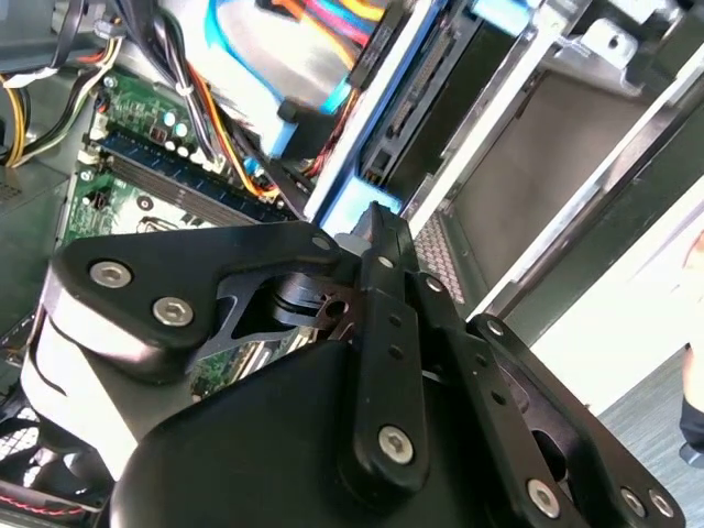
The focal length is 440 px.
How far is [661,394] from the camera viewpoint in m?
1.56

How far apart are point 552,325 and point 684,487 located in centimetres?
234.3

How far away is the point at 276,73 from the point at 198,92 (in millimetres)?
77

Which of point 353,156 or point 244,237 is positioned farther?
point 353,156

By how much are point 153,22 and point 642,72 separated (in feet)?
0.66

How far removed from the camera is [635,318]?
0.38 m

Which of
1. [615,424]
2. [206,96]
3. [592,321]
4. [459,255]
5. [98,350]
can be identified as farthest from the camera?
[615,424]

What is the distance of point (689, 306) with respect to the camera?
1.210 feet

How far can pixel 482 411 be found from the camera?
0.08 m

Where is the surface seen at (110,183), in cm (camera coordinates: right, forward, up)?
(-17.5, 31.5, 5.7)

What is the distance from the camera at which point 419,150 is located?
0.16 meters

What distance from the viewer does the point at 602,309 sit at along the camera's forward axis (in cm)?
37.7

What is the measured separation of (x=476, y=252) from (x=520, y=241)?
42 mm

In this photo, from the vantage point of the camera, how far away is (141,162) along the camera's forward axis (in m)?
0.28

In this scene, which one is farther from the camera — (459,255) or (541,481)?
(459,255)

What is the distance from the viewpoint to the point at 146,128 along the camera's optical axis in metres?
0.29

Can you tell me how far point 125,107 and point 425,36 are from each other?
22.6 centimetres

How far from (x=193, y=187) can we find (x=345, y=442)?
0.860 ft

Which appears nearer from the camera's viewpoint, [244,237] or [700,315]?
[244,237]

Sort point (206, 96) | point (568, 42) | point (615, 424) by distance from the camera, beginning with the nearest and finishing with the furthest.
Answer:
point (568, 42) < point (206, 96) < point (615, 424)

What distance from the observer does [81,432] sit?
72mm

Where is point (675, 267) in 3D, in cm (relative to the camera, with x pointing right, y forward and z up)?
(26.6, 35.3, -0.5)

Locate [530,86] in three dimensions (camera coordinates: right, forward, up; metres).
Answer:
(0.115, 0.277, 0.112)
